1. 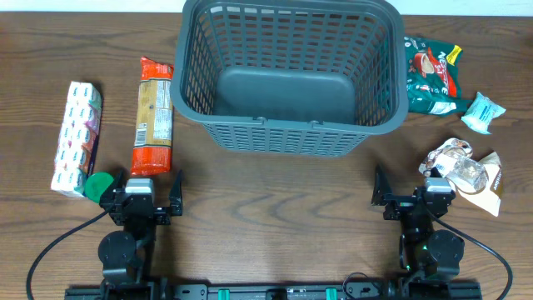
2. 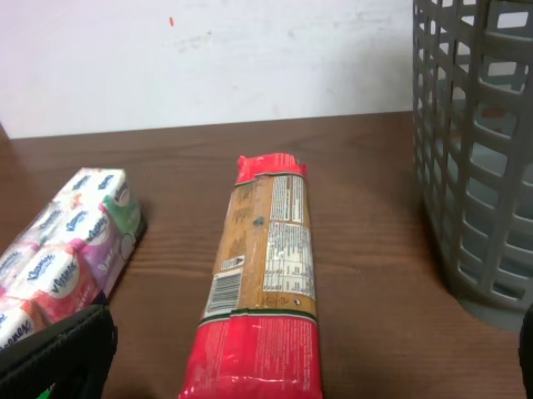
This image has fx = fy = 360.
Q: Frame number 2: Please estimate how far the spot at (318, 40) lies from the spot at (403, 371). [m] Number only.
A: 0.472
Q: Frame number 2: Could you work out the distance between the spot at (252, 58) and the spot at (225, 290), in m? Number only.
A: 0.409
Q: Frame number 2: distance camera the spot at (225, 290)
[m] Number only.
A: 0.289
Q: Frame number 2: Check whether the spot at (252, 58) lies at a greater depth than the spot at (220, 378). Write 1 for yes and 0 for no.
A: 1
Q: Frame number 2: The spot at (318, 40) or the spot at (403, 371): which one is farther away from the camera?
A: spot at (318, 40)
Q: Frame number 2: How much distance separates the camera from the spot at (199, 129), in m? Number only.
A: 0.633
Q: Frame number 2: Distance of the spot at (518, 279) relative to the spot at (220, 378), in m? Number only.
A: 0.202
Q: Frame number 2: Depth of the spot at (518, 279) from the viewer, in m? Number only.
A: 0.223
